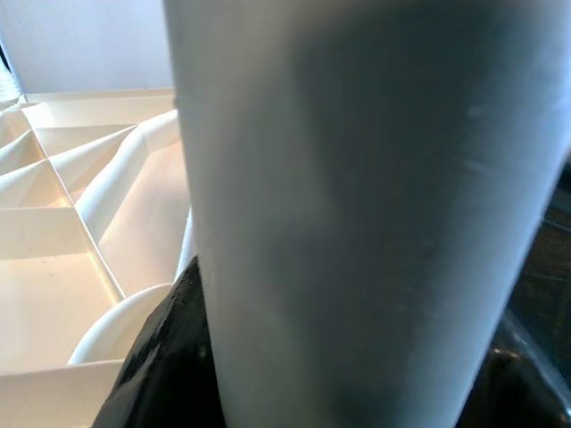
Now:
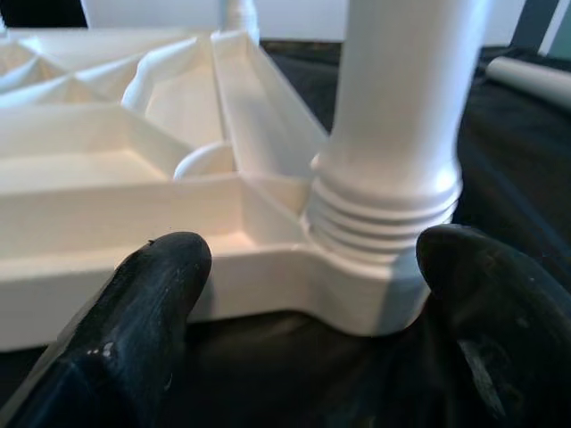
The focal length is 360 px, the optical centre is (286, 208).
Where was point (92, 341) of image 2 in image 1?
on the gripper
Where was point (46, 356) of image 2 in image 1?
on the gripper
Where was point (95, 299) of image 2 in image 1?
on the gripper
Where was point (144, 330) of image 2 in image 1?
on the gripper
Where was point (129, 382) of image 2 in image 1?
on the gripper
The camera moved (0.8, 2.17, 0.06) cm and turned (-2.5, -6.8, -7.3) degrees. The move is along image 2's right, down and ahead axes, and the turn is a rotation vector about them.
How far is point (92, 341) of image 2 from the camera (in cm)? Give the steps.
In image 1: it moves with the camera, so can't triangulate
Depth by eye: about 5.6 cm
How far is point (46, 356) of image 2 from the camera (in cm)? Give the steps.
In image 1: it moves with the camera, so can't triangulate
Depth by eye: about 5.6 cm
